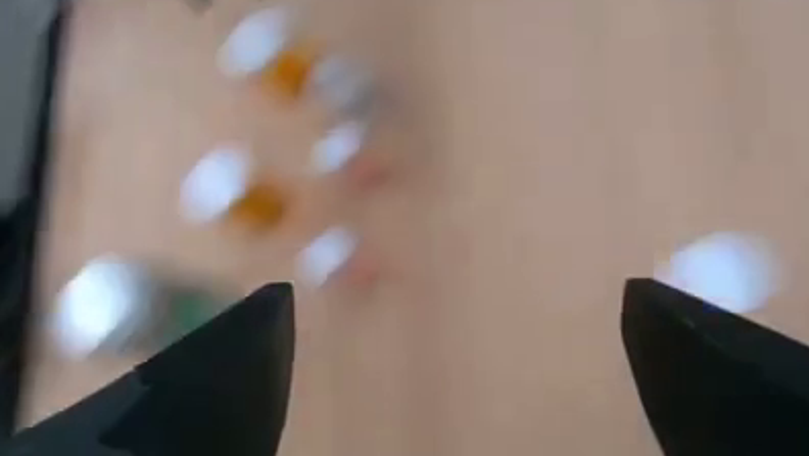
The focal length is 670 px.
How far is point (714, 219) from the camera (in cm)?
40.0
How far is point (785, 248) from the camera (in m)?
0.38
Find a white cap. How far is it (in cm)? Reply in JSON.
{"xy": [256, 43], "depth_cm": 56.0}
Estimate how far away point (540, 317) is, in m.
0.42
